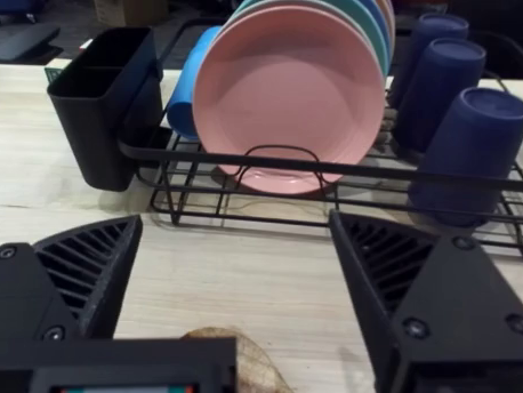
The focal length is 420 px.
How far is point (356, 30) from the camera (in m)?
0.363
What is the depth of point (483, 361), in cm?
10.1
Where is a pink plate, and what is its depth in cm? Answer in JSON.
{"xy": [289, 90], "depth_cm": 39.5}
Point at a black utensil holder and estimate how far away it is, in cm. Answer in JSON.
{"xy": [102, 102], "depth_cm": 31.7}
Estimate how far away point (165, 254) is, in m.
0.368
